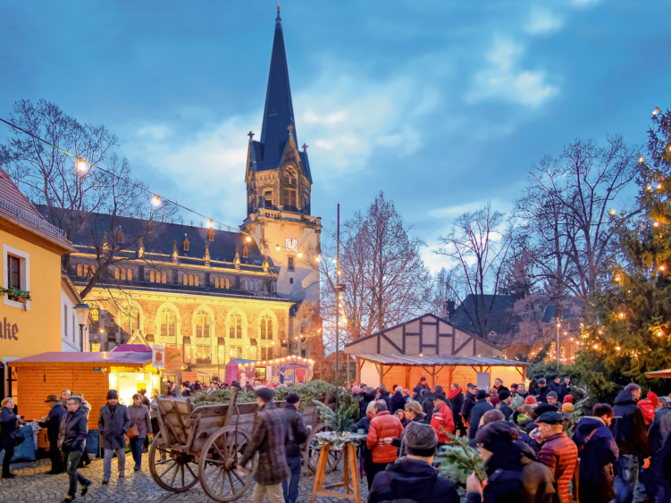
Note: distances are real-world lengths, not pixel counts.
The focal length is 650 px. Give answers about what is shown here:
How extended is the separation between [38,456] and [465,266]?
27330 mm

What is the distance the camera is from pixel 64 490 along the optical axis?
33.2 ft

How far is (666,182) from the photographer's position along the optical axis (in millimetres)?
15340

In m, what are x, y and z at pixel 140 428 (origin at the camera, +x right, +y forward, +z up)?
(-3.70, 12.16, -3.36)

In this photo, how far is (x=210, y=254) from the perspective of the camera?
6649 cm

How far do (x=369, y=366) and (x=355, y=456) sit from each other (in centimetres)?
1773

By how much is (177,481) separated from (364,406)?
3.72 metres

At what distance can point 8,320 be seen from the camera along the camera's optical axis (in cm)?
1506

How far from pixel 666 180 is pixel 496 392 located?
251 inches

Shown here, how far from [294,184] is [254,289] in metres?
13.0

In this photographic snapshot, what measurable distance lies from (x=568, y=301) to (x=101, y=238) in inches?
1587

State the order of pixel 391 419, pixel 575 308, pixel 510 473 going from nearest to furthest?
1. pixel 510 473
2. pixel 391 419
3. pixel 575 308

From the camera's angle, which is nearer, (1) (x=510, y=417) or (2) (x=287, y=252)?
(1) (x=510, y=417)

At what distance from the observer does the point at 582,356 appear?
53.9ft

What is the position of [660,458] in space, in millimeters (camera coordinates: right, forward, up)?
(2774, 5606, -1770)

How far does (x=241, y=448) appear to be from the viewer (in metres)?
9.97

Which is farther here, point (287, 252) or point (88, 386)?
point (287, 252)

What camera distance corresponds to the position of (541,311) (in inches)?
1442

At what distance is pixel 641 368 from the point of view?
15153mm

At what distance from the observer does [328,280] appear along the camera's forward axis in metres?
31.6

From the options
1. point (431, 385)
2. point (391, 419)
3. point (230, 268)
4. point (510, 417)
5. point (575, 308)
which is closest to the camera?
point (391, 419)

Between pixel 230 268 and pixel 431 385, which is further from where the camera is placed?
pixel 230 268

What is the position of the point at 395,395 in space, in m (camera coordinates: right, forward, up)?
(1.19, 12.93, -2.87)
